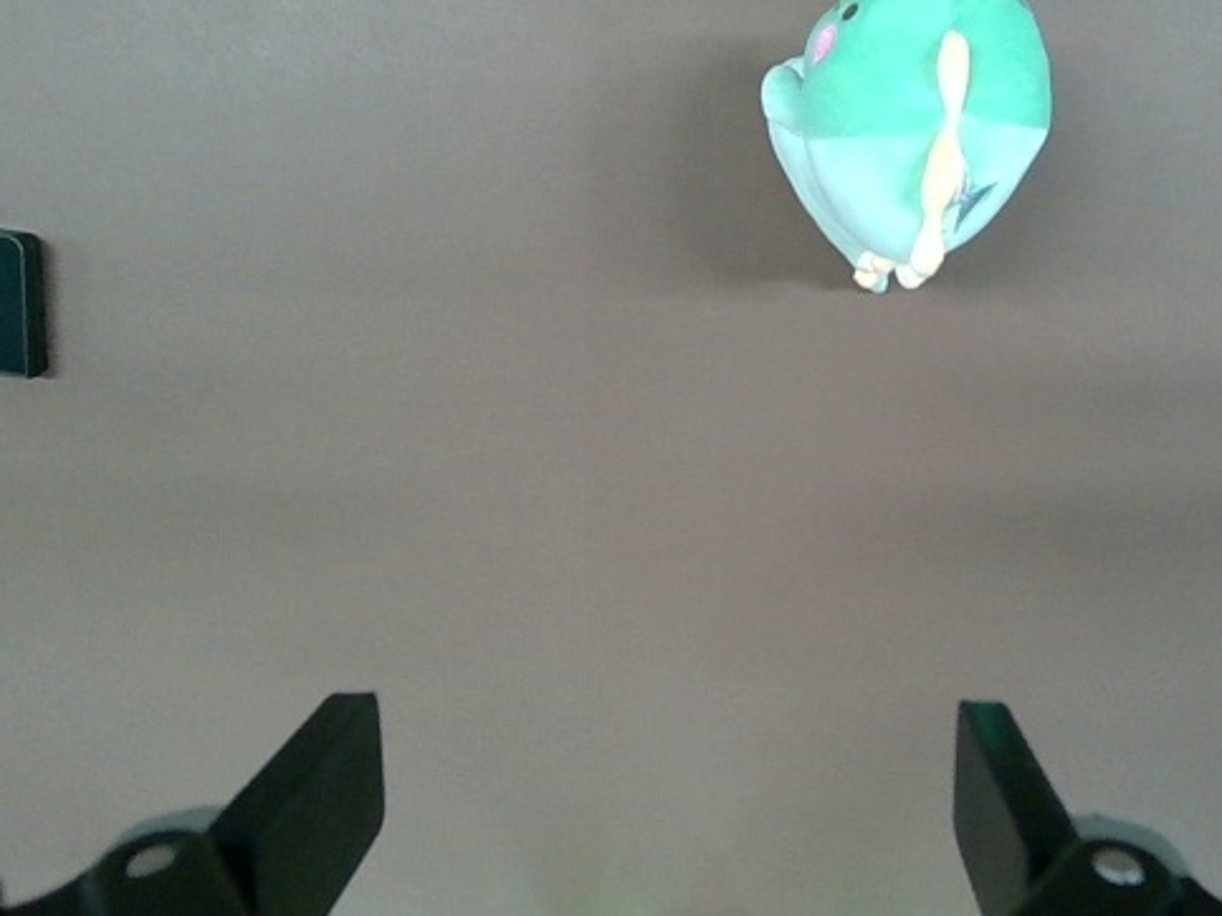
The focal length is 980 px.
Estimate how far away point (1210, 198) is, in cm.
56.0
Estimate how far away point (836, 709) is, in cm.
63.0
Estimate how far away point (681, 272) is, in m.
0.569
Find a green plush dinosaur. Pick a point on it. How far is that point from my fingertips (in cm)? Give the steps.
Where the fingertips would meet: pixel (678, 724), depth ≈ 16.4 cm
Green plush dinosaur: pixel (907, 117), depth ≈ 37.8 cm
Ahead = object depth - fingertip depth = 37.8 - 16.4 = 21.4 cm
Right of the fingertips ≈ 7.4 cm
Down from the fingertips ≈ -15.7 cm
Total distance = sqrt(ahead^2 + right^2 + down^2) = sqrt(21.4^2 + 7.4^2 + (-15.7)^2) = 27.6 cm
